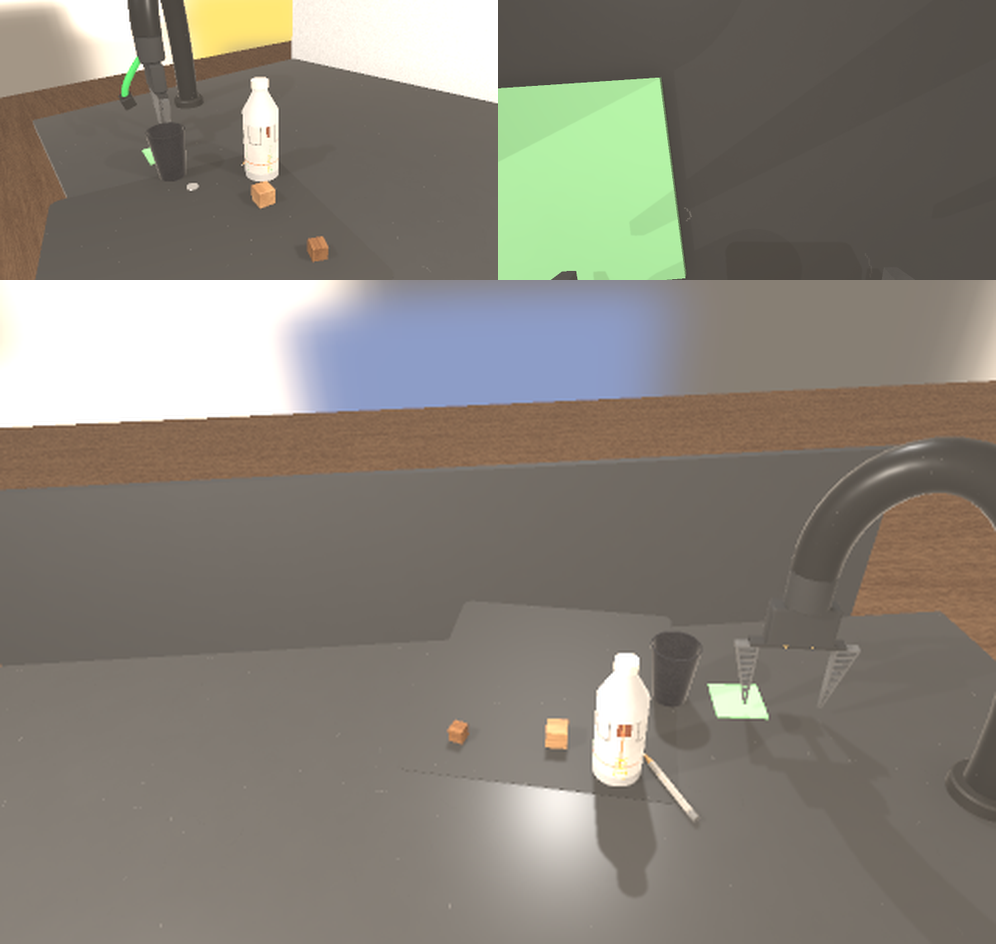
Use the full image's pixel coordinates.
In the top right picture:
Is the tile located on the left relative to the gripper in this image?
[A] Yes
[B] No
A
Along the approach direction, how far is the tile past the fingertips?
1.4 cm.
